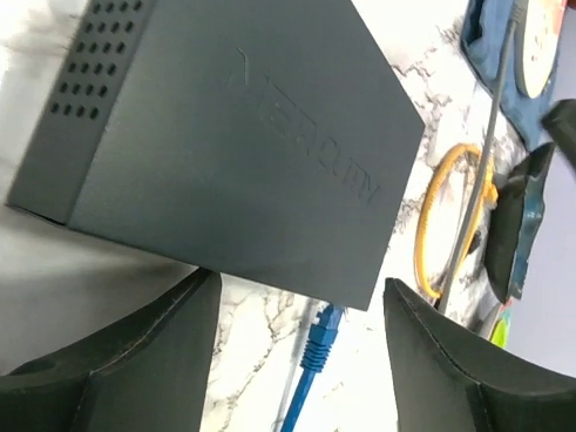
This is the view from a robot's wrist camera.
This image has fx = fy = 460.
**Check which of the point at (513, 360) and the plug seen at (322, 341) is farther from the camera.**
plug seen at (322, 341)

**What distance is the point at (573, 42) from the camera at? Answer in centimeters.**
65.6

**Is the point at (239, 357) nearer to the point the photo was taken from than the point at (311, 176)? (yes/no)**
No.

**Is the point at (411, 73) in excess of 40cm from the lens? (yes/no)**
No.

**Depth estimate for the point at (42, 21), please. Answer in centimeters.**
10.6

